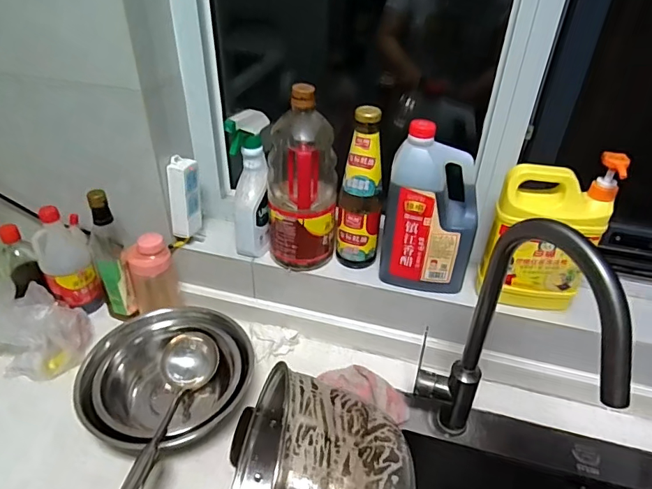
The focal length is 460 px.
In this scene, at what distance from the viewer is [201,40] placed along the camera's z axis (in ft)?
2.35

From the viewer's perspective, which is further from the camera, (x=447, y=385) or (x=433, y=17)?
(x=433, y=17)

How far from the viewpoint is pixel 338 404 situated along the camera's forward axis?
1.560ft

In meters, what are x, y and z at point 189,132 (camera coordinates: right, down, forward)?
(-0.236, -0.194, 0.801)

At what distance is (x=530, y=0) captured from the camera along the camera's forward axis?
0.58m

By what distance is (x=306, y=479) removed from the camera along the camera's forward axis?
0.40 meters

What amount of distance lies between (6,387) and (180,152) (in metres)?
0.47

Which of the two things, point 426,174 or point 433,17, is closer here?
point 426,174

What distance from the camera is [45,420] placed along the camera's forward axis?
69.4 centimetres

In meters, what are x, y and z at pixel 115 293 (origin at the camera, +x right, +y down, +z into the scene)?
(-0.370, 0.086, 0.814)

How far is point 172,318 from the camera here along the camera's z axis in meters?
0.74

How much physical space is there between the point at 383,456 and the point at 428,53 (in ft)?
4.15

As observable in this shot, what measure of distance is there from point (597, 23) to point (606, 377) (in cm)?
49.4

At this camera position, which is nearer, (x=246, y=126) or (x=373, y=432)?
(x=373, y=432)

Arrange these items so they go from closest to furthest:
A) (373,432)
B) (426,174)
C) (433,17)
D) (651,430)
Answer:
(373,432)
(426,174)
(651,430)
(433,17)

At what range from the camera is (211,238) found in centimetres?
85.2

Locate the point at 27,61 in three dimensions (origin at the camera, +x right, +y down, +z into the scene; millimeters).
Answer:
(-483, -297, 751)

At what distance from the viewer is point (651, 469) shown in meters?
0.76

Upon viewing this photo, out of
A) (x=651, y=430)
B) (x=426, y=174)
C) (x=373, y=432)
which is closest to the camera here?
(x=373, y=432)

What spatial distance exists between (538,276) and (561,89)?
279mm

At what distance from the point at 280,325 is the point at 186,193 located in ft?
0.93

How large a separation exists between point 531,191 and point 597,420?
382 mm

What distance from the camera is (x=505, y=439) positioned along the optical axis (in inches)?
27.88
